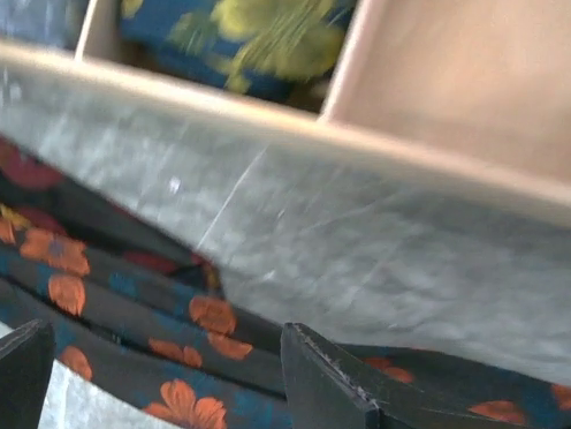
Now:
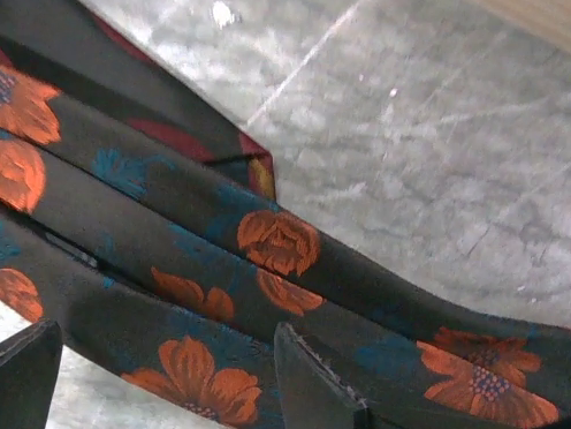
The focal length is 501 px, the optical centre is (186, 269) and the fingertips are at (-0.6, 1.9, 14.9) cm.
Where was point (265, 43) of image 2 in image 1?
[201, 197]
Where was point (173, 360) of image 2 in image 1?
[170, 395]
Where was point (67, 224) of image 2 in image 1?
[100, 318]
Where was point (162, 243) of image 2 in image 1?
[152, 323]
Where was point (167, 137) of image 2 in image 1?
[149, 261]
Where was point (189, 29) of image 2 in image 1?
[158, 196]
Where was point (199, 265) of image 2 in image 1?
[175, 334]
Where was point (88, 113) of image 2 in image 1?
[104, 255]
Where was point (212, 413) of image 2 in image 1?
out of view
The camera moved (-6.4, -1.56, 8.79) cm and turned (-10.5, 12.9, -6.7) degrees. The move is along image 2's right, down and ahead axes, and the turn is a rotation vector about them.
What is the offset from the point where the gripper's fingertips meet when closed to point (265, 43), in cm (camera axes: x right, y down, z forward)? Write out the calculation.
In image 1: (201, 197)
Lens distortion: small
With the camera's turn undone = (201, 197) rotated by (10.5, -12.9, 6.7) degrees = (100, 93)
Parallax in x = 100 - 265 = -165 px
Pixels from centre = 100 - 186 = -86 px
Depth = (focal length * move right - pixels from centre * move ahead) / parallax = (501 * (-6.4) - (-86) * 8.79) / (-165) = (-3206.4 - (-755.94)) / (-165) = -2450.46 / (-165) = 14.9 cm
Right of the camera = (x - centre x) * depth / focal length = (265 - 186) * 14.9 / 501 = 2.3 cm
Down from the camera = (y - centre y) * depth / focal length = (43 - 269) * 14.9 / 501 = -6.7 cm
From the fingertips = (right, down, depth) - fingertips = (2.3, -6.7, 14.9) - (-0.6, 1.9, 14.9) = (2.9, -8.6, 0.0) cm
Between the fingers? no
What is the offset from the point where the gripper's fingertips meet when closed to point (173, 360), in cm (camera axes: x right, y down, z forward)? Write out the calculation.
In image 1: (170, 395)
Lens distortion: small
With the camera's turn undone = (170, 395) rotated by (10.5, -12.9, 6.7) degrees = (47, 294)
Parallax in x = 47 - 173 = -126 px
Pixels from centre = 47 - 186 = -139 px
Depth = (focal length * move right - pixels from centre * move ahead) / parallax = (501 * (-6.4) - (-139) * 8.79) / (-126) = (-3206.4 - (-1221.81)) / (-126) = -1984.59 / (-126) = 15.8 cm
Right of the camera = (x - centre x) * depth / focal length = (173 - 186) * 15.8 / 501 = -0.4 cm
Down from the camera = (y - centre y) * depth / focal length = (360 - 269) * 15.8 / 501 = 2.9 cm
From the fingertips = (right, down, depth) - fingertips = (-0.4, 2.9, 15.8) - (-0.6, 1.9, 14.9) = (0.2, 1.0, 0.9) cm
Between the fingers? maybe
